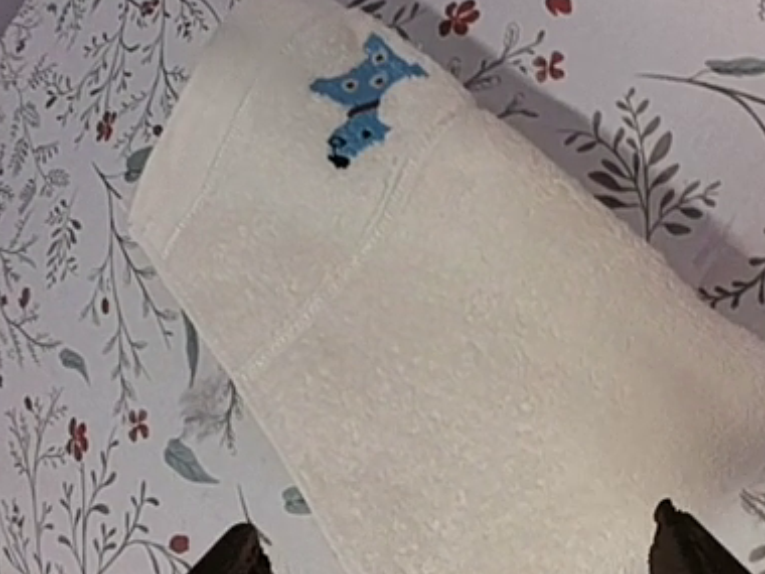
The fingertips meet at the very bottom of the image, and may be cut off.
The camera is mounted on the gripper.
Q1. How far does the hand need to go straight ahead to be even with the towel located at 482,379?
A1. About 3.4 in along the axis.

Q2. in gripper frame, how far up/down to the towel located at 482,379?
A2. The gripper should go 1.4 in down.

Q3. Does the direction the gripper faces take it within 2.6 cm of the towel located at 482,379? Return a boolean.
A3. False

